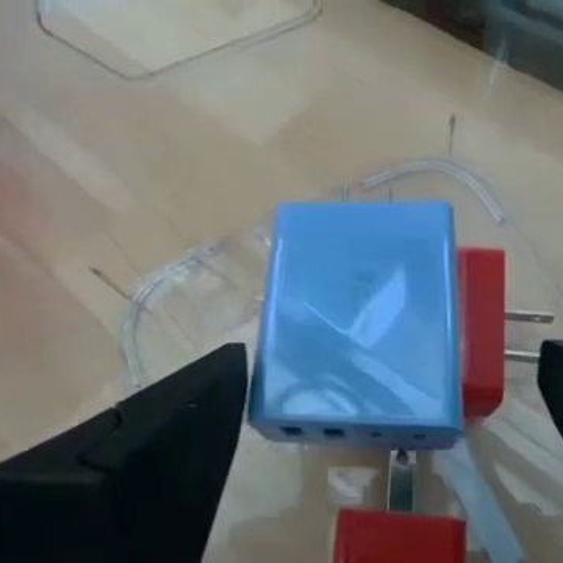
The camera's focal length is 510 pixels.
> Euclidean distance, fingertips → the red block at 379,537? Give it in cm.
3.7 centimeters.
